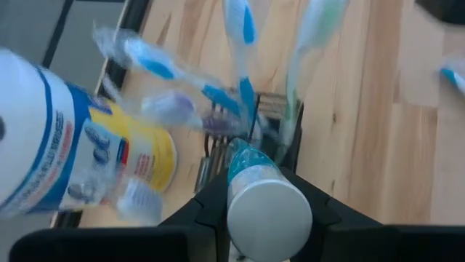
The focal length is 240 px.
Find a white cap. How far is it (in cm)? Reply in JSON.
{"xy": [270, 219], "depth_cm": 6.4}
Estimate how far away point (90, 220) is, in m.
0.315
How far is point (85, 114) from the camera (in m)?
0.162
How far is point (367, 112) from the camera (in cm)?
26.7
